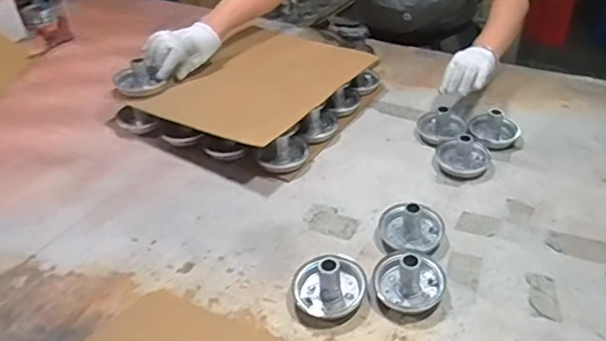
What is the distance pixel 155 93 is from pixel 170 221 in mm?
318

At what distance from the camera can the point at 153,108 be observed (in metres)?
1.026

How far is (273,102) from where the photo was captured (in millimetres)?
1049

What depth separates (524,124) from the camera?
0.989m

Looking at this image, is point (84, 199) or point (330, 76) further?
point (330, 76)

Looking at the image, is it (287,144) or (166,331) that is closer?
(166,331)

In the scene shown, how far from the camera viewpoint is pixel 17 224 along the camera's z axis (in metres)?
0.871

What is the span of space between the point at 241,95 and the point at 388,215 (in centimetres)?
44.2

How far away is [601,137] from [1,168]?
1.109m

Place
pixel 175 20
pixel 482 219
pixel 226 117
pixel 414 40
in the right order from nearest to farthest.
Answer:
1. pixel 482 219
2. pixel 226 117
3. pixel 414 40
4. pixel 175 20

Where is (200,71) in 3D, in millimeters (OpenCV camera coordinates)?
(-200, -204, 1085)

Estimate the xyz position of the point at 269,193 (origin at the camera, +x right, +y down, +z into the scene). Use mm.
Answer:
(-50, 36, 871)

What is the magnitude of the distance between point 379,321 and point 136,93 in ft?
2.148

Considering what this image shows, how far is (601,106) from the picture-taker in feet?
3.441

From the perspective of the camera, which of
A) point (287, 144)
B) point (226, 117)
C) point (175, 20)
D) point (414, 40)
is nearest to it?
point (287, 144)

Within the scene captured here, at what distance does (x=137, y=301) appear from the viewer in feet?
2.347

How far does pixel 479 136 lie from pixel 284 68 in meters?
0.416

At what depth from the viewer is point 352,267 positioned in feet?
2.313

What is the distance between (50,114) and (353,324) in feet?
2.591

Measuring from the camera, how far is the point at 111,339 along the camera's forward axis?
0.655 m

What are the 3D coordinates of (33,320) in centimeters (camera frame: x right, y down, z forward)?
(-32.4, 18.1, 71.8)

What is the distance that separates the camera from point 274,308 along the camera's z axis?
68.9 cm
